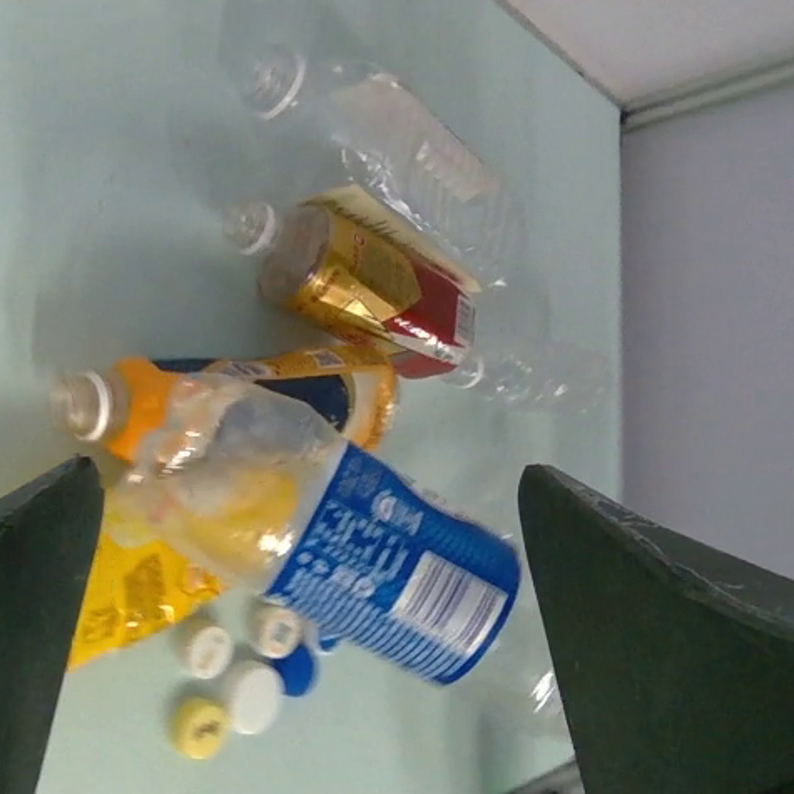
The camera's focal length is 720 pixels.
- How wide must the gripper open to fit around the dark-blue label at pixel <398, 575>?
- around 5.4 centimeters
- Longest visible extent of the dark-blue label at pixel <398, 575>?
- around 7.6 centimeters
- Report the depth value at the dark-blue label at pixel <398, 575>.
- around 24.2 centimeters
